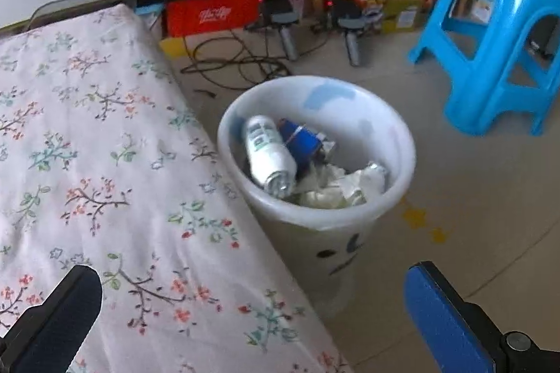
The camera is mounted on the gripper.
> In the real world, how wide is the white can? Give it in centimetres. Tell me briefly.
Probably around 3.9 centimetres.
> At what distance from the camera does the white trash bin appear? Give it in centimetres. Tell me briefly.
29.0 centimetres.
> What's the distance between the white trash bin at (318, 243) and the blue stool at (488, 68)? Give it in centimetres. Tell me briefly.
About 65.7 centimetres apart.
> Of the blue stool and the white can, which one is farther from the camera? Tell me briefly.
The farther one is the blue stool.
